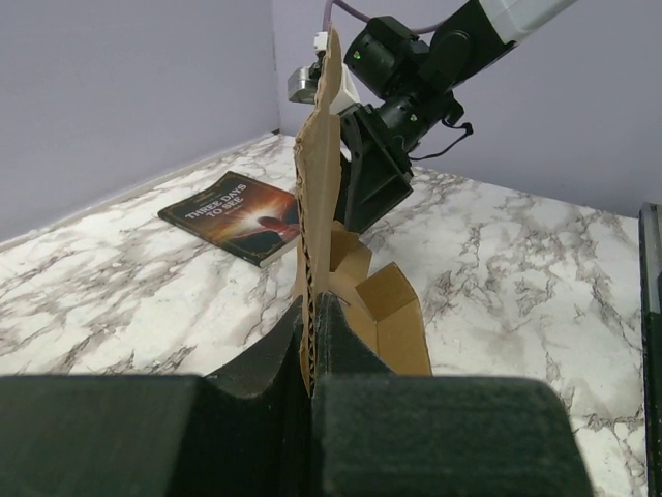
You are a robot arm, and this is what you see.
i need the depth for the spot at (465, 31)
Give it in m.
That's 0.342 meters.
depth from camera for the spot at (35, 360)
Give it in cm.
37.0 centimeters, roughly.
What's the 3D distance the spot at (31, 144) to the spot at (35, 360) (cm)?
Estimated: 32.5 centimeters.
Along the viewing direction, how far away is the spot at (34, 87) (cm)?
52.1 centimeters, roughly.
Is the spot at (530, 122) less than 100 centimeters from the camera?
Yes
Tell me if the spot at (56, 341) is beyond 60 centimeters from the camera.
No
